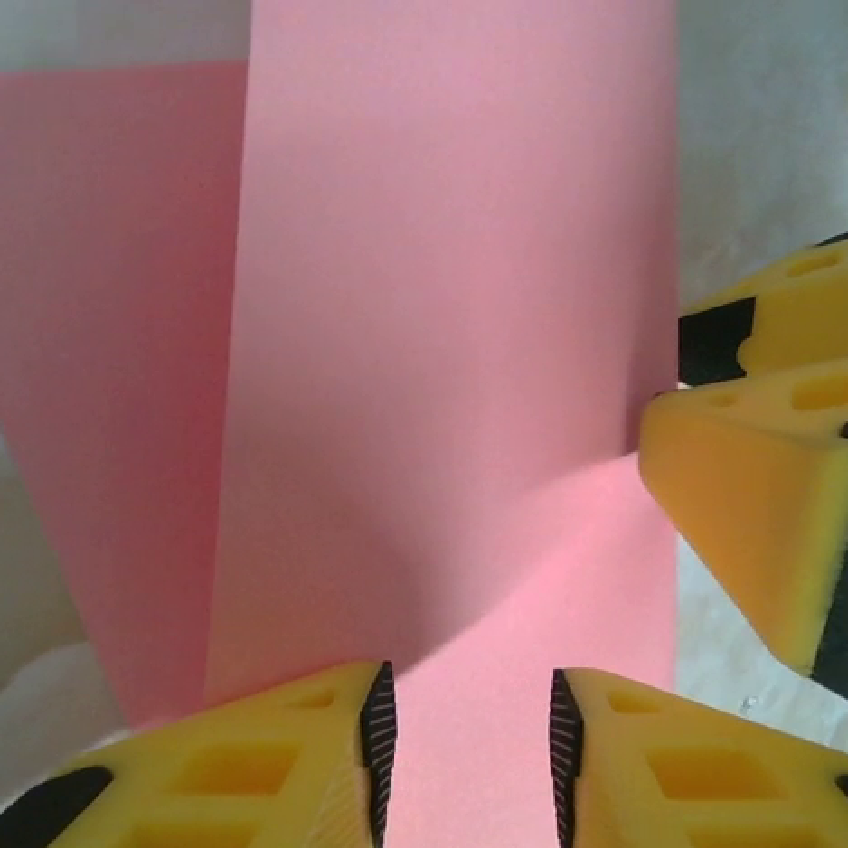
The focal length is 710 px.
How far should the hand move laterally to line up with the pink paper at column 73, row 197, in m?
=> 0.045 m to the left.
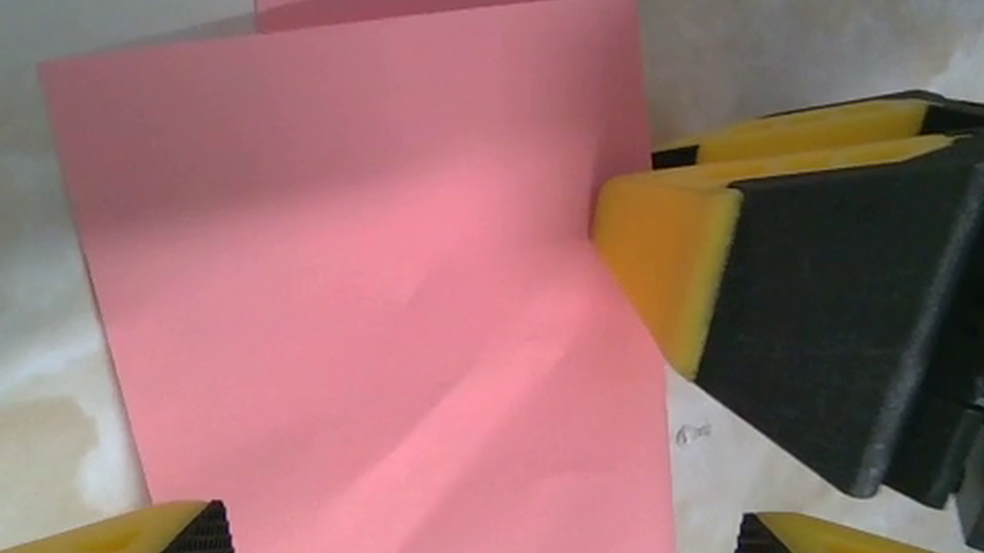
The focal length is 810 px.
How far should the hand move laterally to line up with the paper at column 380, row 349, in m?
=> 0.020 m to the left.
